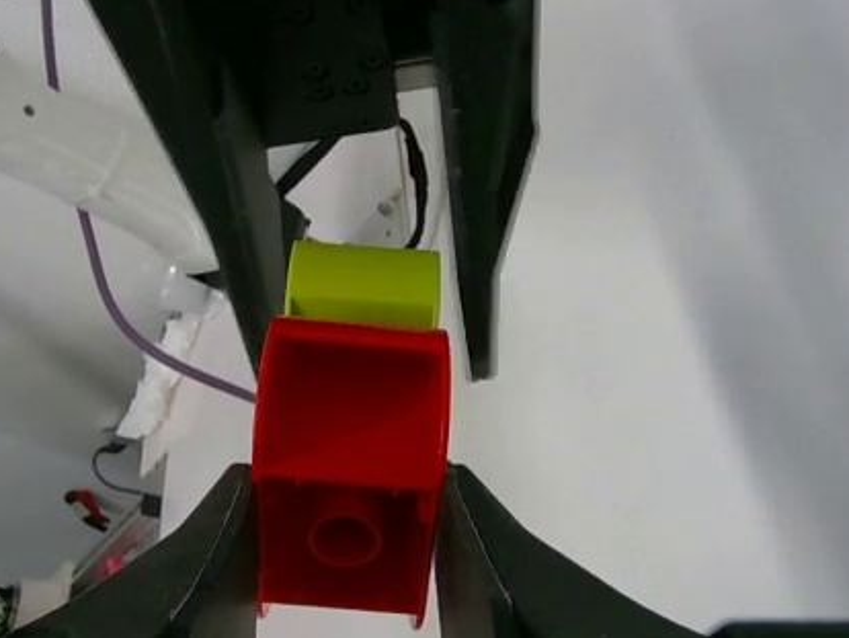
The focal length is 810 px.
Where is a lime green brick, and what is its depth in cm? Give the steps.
Position in the image: (364, 282)
Endpoints: (287, 278), (440, 291)
Apparent span = sqrt((440 - 287)**2 + (291 - 278)**2) = 154 px
Actual span ~ 3.1 cm
Depth = focal length * actual span / apparent span = 810 * 3.1 / 154 = 16.3 cm
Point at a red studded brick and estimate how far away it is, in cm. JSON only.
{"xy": [351, 468], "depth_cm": 13.3}
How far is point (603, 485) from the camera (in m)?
0.428
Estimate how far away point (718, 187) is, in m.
0.423
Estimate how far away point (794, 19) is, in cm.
41.2
